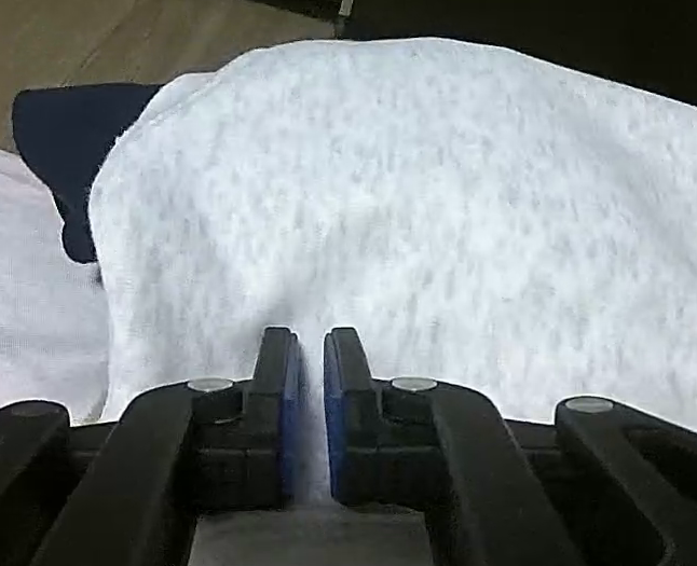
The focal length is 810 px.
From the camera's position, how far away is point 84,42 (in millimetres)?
1065

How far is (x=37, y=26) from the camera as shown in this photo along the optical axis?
1072 mm

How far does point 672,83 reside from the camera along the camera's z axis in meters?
1.135

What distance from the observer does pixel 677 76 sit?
1126 millimetres

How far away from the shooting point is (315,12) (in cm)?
122.0

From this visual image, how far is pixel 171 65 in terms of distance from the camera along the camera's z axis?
1071 millimetres

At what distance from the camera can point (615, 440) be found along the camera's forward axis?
0.092m

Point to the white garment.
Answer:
[523, 220]
